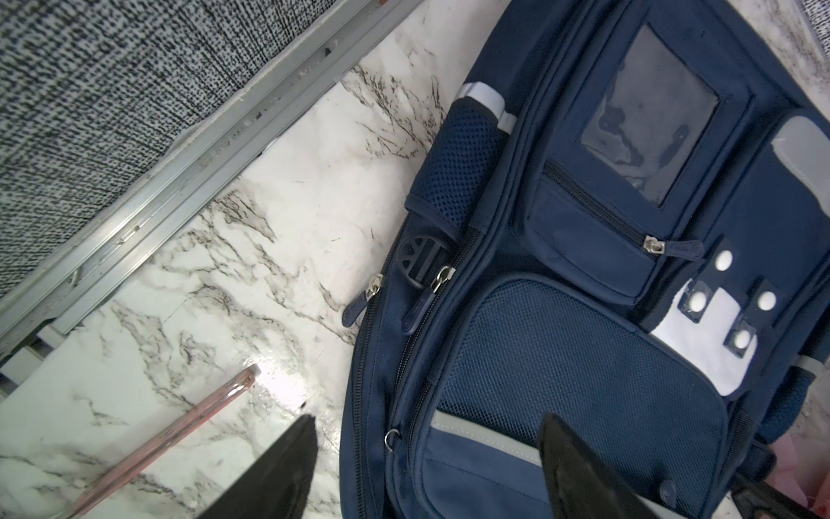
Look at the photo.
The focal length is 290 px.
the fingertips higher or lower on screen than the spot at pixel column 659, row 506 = higher
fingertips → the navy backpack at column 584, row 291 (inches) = 5.8
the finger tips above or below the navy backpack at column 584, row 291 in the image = below
